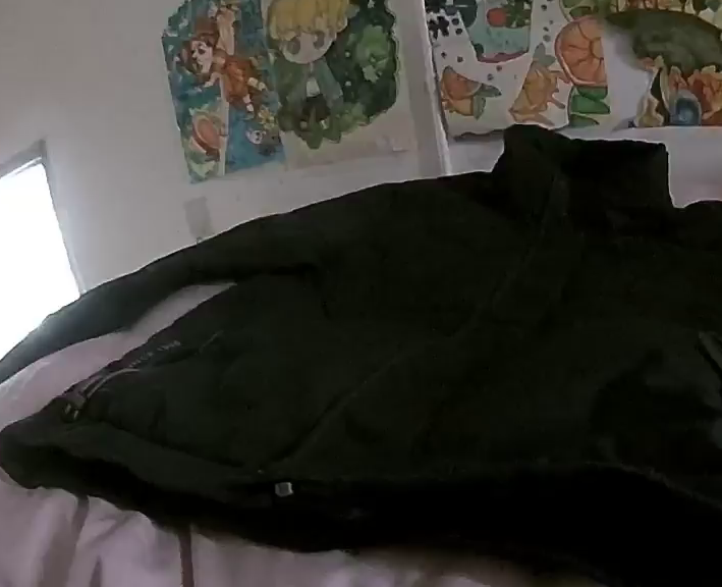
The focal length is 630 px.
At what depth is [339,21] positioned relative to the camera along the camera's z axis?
1.02m

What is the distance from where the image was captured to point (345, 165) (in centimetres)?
109.6

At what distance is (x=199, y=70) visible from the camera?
1.17 m

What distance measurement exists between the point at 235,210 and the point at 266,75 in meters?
0.27

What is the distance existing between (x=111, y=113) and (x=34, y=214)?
1.334 feet

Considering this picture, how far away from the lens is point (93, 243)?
4.721 ft

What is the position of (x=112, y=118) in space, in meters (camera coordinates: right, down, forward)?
(-0.568, -0.409, 1.301)

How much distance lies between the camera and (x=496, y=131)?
971mm

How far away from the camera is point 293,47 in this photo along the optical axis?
1.07m

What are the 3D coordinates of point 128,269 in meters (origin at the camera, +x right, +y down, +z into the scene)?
(-0.548, -0.075, 1.408)

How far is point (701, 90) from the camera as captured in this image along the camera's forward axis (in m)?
0.81

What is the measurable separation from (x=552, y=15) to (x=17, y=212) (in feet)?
4.55

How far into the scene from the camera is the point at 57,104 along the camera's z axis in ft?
4.48

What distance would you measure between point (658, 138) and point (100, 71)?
3.781 ft

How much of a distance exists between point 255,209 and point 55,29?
758 millimetres

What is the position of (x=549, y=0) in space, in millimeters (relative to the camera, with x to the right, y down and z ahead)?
(263, -471, 874)

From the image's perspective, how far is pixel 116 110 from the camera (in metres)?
1.29
